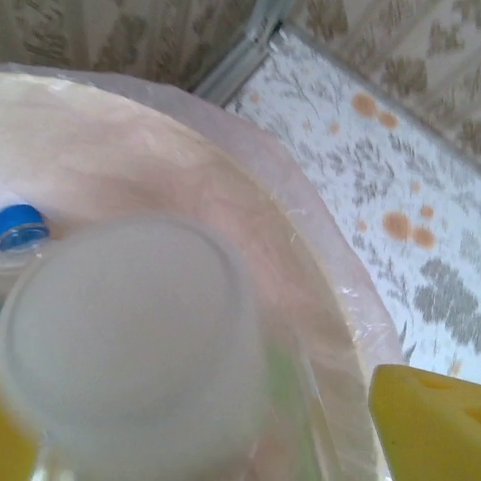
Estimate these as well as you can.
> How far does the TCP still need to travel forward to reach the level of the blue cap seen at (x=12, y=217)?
14.7 cm.
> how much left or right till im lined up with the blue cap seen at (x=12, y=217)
11.7 cm to the left.
